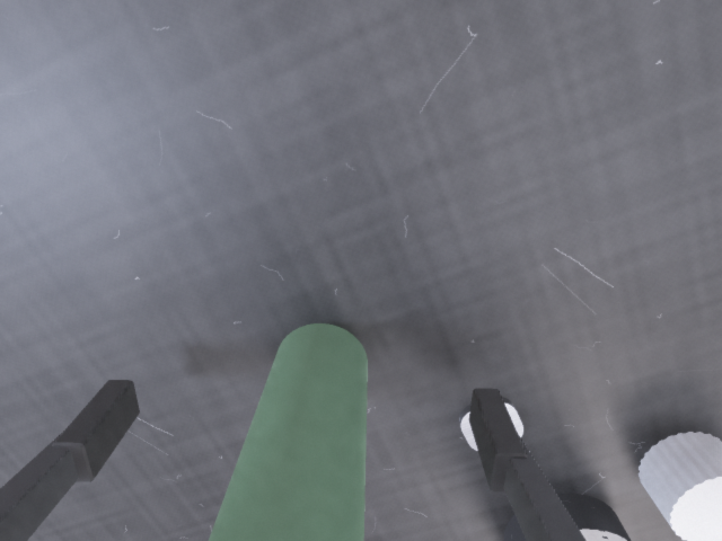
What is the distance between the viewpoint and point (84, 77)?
0.391 feet

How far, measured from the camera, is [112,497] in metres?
0.177

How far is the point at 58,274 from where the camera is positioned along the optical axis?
0.141 m

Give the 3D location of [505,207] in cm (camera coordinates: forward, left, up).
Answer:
(12.9, -4.2, 1.8)

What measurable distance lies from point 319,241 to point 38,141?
8.3 centimetres

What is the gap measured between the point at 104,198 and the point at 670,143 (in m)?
0.160

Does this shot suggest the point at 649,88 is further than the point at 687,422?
No

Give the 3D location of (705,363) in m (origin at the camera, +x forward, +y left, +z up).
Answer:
(0.147, -0.113, -0.030)

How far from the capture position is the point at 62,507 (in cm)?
18.0

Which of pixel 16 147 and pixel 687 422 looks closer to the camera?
pixel 16 147

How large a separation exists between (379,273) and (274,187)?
0.040m

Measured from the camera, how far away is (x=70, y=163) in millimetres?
128

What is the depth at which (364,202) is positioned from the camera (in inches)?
5.11

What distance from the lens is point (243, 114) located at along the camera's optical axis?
12.2cm

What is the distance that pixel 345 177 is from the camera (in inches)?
5.01

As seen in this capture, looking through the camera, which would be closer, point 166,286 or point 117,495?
point 166,286

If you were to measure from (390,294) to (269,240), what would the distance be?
41 millimetres

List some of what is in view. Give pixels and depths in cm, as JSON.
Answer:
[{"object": "cap", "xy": [686, 484], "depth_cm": 14.4}, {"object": "cylinder", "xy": [304, 446], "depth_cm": 9.6}]
